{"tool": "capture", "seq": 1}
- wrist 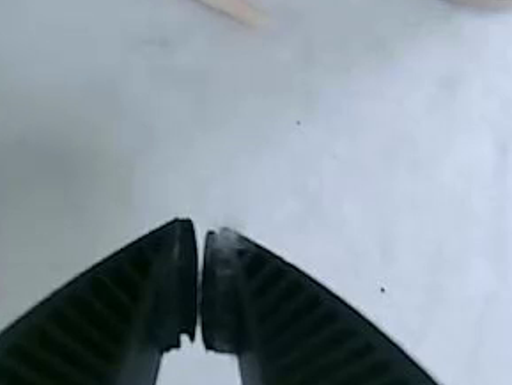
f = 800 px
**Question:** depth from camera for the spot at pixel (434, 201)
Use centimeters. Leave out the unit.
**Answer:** 19.3

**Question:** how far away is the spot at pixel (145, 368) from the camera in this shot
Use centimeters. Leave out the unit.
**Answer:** 11.6

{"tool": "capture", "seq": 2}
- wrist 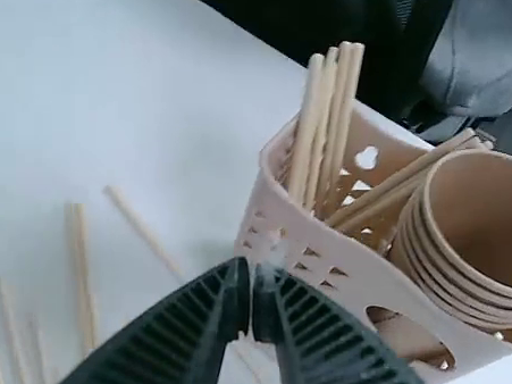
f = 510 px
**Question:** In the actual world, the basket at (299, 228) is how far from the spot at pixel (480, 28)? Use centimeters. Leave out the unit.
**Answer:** 46.4

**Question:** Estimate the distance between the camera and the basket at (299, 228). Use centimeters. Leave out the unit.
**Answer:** 24.8

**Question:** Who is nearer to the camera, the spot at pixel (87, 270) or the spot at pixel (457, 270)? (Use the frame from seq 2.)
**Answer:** spot at pixel (457, 270)

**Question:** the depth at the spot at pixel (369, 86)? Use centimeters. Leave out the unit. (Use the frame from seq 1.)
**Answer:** 19.8

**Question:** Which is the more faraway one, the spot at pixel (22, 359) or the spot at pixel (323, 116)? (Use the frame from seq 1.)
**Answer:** spot at pixel (323, 116)

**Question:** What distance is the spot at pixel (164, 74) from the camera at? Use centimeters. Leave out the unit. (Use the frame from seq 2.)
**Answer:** 49.3

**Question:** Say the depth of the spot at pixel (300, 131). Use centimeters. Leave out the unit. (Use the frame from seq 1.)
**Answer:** 19.6

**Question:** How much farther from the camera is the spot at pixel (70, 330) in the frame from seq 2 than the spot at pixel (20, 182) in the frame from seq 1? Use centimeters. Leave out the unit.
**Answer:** 14.1

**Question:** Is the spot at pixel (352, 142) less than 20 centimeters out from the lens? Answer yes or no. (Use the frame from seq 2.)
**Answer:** no

